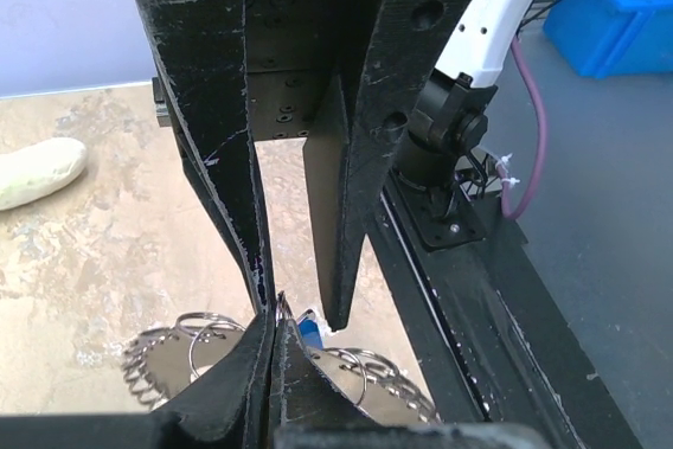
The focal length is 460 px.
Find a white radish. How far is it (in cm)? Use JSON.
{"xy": [2, 181], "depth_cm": 45.0}
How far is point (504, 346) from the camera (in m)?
0.421
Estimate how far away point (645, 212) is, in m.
0.522
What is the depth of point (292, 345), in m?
0.114
